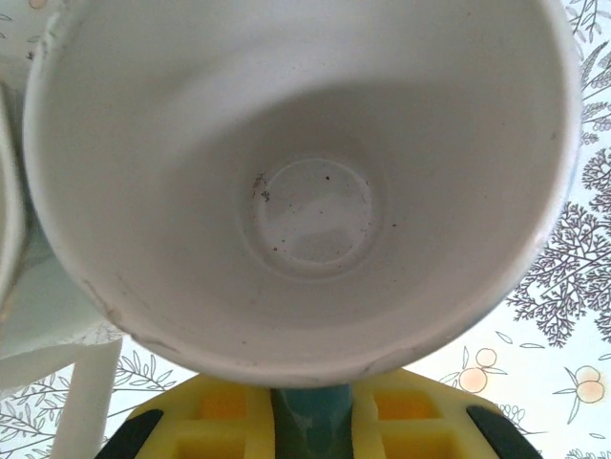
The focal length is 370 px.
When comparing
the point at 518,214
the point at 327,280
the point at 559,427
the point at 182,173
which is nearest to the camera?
the point at 518,214

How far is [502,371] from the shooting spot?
0.155 meters

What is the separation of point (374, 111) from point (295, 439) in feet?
0.280

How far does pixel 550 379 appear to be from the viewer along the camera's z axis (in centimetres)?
15.4

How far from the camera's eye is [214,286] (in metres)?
0.086

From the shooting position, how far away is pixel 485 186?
67 mm

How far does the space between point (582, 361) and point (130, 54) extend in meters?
0.192

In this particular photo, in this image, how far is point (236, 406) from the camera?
0.233 ft

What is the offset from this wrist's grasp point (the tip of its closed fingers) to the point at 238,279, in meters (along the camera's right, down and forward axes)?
(-0.021, -0.021, 0.006)

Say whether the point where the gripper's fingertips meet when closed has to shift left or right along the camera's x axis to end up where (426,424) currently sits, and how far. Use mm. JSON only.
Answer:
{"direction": "right", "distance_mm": 17}

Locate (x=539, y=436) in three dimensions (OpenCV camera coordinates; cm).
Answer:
(9.6, 8.6, 15.3)

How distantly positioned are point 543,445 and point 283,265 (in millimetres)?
131

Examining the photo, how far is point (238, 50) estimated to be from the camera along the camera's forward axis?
0.287 ft

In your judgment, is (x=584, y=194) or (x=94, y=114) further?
(x=584, y=194)

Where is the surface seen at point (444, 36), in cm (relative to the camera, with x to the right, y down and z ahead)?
(2.6, -3.7, 7.1)

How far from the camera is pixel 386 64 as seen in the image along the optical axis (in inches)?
3.50

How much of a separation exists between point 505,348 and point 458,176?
0.363 feet

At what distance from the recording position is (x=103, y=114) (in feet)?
0.231

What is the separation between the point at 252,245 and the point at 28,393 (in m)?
0.129

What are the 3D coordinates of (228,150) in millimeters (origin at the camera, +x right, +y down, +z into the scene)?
(-24, -24, 113)

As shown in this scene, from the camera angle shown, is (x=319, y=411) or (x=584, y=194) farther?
(x=584, y=194)

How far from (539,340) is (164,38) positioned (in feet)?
0.567

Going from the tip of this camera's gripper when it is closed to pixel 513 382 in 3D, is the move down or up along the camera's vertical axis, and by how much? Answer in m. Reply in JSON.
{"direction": "down", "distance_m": 0.029}

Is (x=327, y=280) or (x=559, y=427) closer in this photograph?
(x=327, y=280)

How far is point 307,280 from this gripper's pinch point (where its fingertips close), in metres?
0.041

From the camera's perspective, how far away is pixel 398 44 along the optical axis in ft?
0.266

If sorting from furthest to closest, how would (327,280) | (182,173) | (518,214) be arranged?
(327,280) > (182,173) > (518,214)
